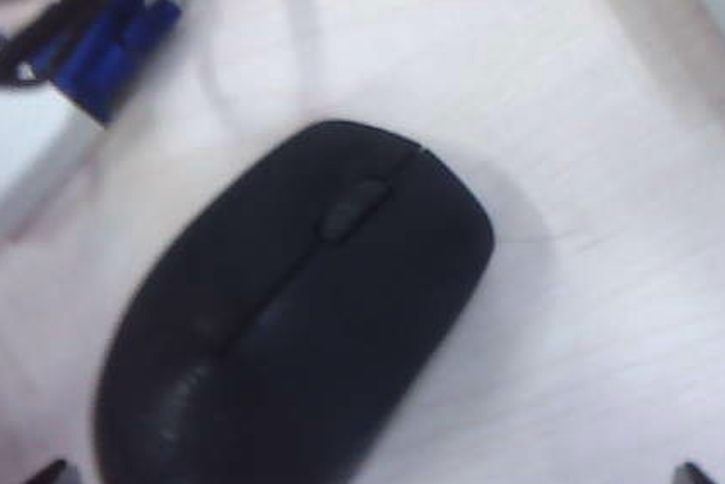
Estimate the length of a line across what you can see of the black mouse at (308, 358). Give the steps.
Real size ~ 5.8 cm
Endpoints: (159, 260), (389, 412)
Apparent size = sqrt((389 - 159)**2 + (412 - 260)**2) = 276 px
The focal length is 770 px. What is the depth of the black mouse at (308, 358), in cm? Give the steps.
Distance from the camera = focal length * real size / apparent size = 770 * 5.8 / 276 = 16.2 cm
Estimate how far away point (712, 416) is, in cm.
16.8
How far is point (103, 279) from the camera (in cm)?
19.4
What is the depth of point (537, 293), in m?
0.181
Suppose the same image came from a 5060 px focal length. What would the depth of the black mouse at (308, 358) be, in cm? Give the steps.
Distance from the camera = focal length * real size / apparent size = 5060 * 5.8 / 276 = 106.3 cm
